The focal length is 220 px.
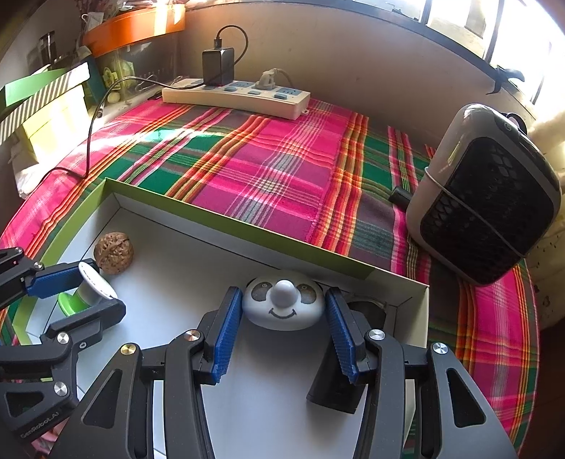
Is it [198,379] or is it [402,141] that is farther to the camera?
[402,141]

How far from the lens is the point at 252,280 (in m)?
0.122

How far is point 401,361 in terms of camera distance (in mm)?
59

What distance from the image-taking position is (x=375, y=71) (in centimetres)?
30.3

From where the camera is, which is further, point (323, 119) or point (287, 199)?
point (323, 119)

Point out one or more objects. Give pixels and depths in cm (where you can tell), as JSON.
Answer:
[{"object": "power strip", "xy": [236, 95], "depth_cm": 27.4}, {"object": "orange tray", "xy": [134, 26]}, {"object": "black charger", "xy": [218, 64], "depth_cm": 26.1}, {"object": "grey fan heater", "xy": [482, 196]}, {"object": "white round panda-faced toy", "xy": [283, 303], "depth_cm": 10.4}, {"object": "spool", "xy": [86, 288]}]

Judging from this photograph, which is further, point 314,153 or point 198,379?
point 314,153

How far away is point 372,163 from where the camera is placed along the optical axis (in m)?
0.239

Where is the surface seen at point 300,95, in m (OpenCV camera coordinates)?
(0.026, -0.199, 0.285)

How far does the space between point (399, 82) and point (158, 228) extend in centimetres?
42.9

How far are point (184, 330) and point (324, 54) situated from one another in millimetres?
461

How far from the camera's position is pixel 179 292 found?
12.4 centimetres

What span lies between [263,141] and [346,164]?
3.72 inches

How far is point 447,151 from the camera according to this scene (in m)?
0.115

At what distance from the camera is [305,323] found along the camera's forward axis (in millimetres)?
104

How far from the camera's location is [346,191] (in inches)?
7.77

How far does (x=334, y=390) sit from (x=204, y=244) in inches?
4.70

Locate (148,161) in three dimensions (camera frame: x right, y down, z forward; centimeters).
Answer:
(-14.4, -7.4, 20.1)
